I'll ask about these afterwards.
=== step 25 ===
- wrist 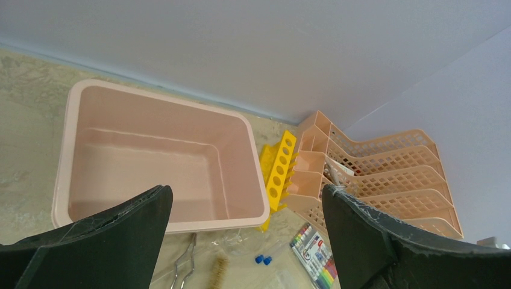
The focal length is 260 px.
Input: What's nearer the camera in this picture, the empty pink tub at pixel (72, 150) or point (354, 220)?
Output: Point (354, 220)
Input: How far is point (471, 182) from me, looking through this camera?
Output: 70.2 cm
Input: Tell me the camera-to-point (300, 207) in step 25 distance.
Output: 65.1 cm
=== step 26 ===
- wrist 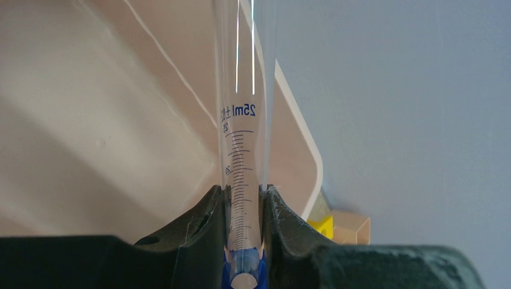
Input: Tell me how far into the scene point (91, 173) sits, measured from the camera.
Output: 23.2 cm
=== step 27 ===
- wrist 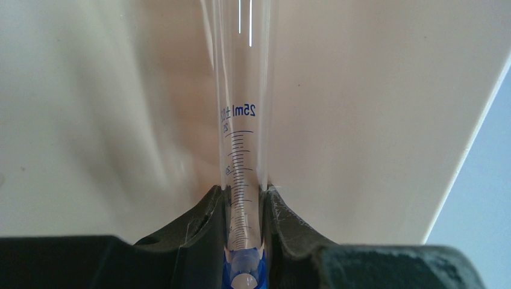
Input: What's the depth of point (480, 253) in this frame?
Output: 27.0 cm
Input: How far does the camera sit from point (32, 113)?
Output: 10.3 cm
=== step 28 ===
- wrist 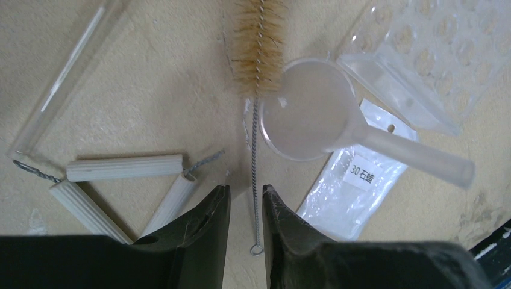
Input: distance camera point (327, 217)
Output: 18.5 cm
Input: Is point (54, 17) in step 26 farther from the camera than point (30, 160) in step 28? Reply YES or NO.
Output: YES
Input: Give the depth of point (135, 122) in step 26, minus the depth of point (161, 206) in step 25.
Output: 12.8 cm
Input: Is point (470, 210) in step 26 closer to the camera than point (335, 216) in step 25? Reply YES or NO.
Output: NO
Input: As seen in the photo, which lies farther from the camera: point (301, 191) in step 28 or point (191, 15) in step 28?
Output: Point (301, 191) in step 28
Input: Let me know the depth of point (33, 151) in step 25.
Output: 39.5 cm
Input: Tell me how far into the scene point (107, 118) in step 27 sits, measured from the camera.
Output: 12.7 cm
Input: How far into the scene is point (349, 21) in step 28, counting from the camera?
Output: 14.7 cm
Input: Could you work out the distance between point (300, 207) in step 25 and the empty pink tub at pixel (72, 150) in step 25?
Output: 50.0 cm
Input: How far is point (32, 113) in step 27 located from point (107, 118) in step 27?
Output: 2.9 cm
